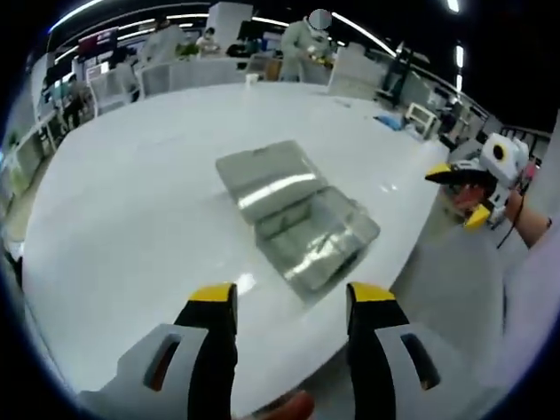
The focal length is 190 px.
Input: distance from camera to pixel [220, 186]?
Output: The depth is 34.7 cm.
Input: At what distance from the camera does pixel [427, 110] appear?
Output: It's about 83.4 cm away.
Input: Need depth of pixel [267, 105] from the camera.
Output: 70.2 cm, roughly.
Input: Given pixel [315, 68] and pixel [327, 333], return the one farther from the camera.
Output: Pixel [315, 68], it's more distant.
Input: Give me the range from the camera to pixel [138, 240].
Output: Depth: 24.0 cm.
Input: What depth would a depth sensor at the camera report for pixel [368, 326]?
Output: Roughly 6.1 cm from the viewpoint.
